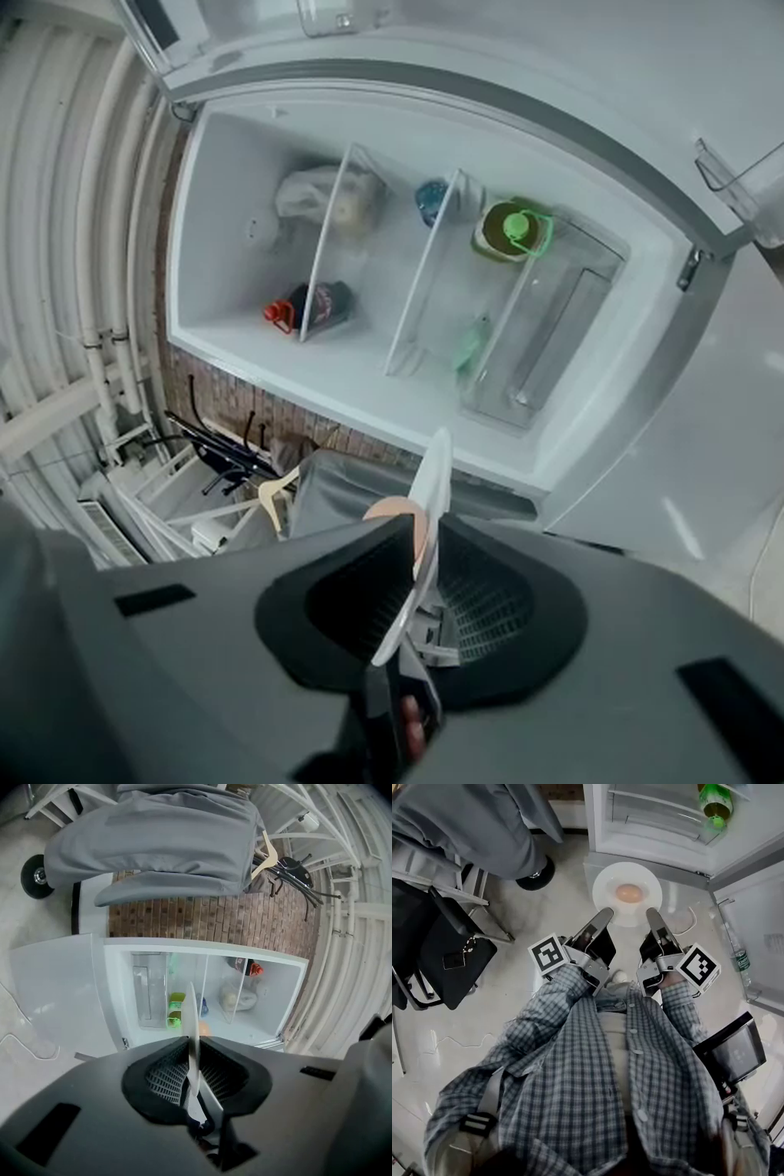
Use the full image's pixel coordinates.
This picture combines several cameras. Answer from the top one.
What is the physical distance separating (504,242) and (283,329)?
1.445 feet

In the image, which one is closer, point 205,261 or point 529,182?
point 529,182

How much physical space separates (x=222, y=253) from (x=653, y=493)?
0.894 m

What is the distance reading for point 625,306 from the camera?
0.857 feet

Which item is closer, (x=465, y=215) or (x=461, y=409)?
(x=461, y=409)

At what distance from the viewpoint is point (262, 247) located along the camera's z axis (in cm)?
55.1

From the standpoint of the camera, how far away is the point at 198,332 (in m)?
0.455

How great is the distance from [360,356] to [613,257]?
0.525 metres

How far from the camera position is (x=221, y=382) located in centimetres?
127.9

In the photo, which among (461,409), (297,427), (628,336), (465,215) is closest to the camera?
(628,336)

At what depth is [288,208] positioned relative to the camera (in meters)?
0.510

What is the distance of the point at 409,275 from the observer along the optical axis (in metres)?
0.689

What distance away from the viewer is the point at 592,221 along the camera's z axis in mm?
274

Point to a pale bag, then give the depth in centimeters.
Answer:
(318,193), 48.5 centimeters

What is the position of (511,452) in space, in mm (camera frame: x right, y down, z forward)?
(211, 109, 413)

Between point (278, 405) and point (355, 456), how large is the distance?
75.9cm

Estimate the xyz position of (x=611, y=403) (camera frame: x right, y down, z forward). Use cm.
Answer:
(30.8, 1.6, 27.9)

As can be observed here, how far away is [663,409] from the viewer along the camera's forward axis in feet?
0.653
